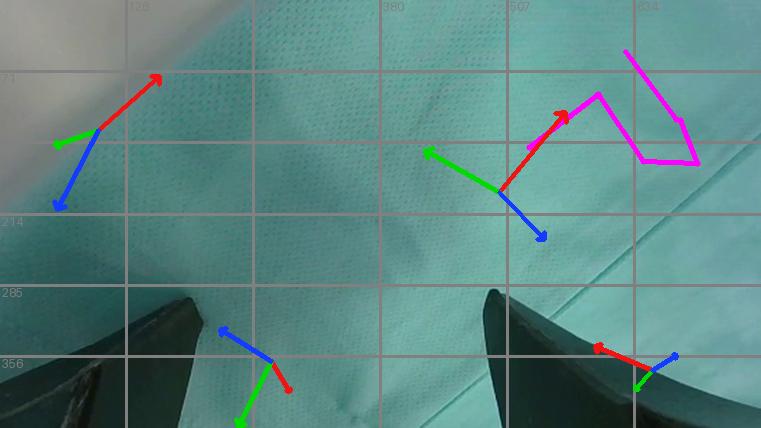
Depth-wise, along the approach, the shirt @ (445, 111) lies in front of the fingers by 4.3 cm.
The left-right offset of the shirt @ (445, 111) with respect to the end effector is 3.1 cm right.
